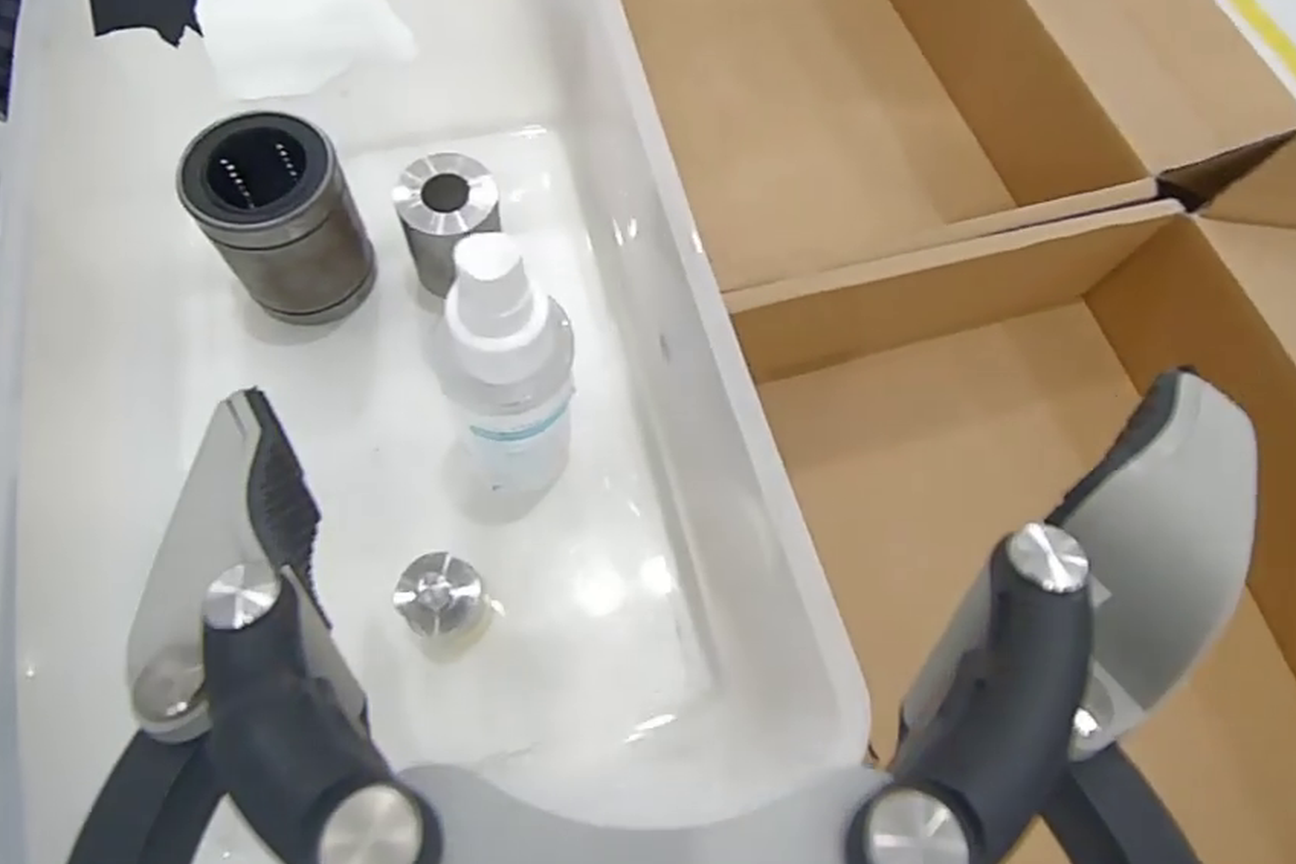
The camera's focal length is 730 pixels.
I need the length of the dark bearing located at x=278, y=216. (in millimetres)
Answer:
~82 millimetres
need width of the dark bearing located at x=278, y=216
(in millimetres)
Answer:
~51 millimetres
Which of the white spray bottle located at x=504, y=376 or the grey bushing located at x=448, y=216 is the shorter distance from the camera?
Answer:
the white spray bottle
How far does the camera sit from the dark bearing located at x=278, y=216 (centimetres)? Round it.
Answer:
~24 centimetres
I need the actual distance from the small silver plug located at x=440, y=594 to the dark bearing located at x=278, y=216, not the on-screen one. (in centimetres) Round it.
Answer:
~13 centimetres
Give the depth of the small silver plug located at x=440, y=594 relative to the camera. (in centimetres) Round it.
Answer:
~22 centimetres
